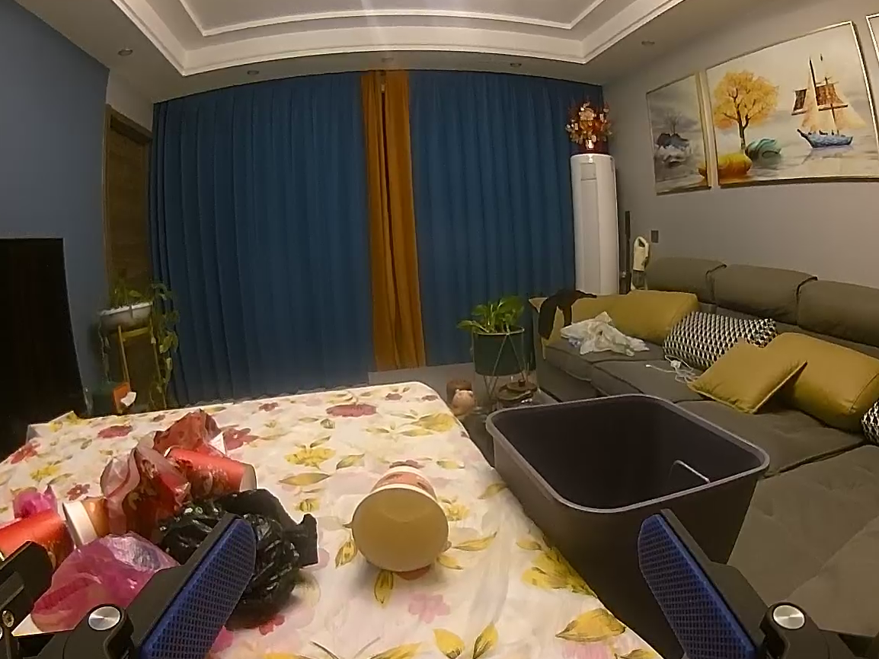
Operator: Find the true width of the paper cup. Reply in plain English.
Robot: About 7.2 cm, judging by the image.
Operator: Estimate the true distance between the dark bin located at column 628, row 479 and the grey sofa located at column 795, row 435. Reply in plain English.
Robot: Around 118.6 cm.
